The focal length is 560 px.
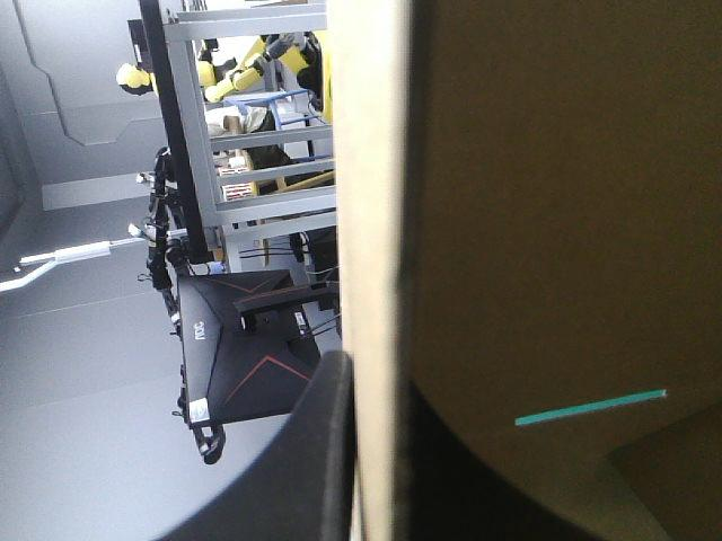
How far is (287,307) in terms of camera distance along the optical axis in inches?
83.15

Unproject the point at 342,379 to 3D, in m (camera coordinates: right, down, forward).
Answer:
(-0.003, 0.025, 0.100)

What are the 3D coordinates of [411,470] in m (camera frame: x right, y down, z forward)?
(0.007, 0.030, 0.073)

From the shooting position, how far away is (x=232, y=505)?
65 mm

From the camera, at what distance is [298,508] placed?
64 mm

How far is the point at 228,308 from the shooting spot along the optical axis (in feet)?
7.05

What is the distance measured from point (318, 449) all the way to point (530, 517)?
30mm

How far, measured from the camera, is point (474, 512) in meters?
0.06

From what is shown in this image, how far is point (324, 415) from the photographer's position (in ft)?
0.29

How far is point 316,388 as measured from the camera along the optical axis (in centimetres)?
9.7

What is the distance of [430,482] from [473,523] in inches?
0.39

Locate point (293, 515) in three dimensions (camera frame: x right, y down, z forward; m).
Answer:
(-0.007, 0.031, 0.063)

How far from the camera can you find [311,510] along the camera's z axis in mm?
64

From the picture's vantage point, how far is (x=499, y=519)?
6.1 centimetres
